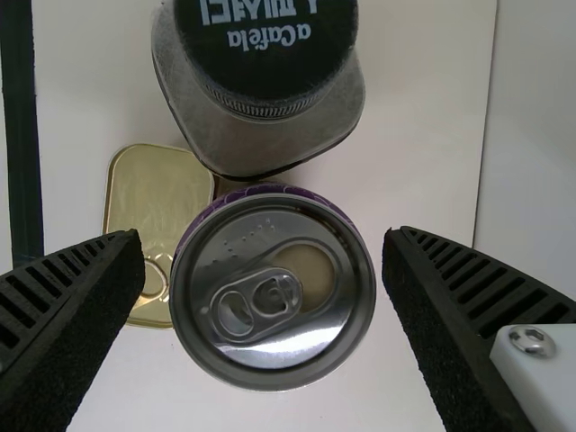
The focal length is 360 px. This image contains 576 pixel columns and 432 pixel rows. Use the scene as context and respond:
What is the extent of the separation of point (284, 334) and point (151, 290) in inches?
4.92

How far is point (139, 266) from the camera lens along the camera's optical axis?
0.11m

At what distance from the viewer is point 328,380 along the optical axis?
10.37 inches

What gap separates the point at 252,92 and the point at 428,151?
0.20 meters

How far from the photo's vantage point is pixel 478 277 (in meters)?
0.08

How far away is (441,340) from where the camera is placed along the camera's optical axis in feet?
0.24

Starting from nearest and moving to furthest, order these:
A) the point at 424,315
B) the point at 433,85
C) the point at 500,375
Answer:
1. the point at 500,375
2. the point at 424,315
3. the point at 433,85

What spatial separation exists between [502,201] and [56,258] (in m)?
0.25

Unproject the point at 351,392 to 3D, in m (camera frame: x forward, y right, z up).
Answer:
(0.267, 0.048, -0.135)

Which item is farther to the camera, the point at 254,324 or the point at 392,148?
the point at 392,148

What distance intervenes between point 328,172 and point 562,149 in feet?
0.44

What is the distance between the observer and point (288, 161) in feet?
0.39

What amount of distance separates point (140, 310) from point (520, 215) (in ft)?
0.78

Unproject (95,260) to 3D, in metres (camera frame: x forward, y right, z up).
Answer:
(0.094, -0.051, -0.012)

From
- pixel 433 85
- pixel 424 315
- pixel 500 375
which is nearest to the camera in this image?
pixel 500 375

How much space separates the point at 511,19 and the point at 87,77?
0.906 ft

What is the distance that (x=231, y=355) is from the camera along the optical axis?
9.6 cm

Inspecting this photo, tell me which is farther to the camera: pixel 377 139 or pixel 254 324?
pixel 377 139

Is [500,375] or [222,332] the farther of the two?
[222,332]

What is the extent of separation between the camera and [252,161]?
114 millimetres

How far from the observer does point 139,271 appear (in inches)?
4.41

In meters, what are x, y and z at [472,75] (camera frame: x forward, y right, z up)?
(0.245, 0.129, 0.098)

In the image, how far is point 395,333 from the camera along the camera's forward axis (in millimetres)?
264
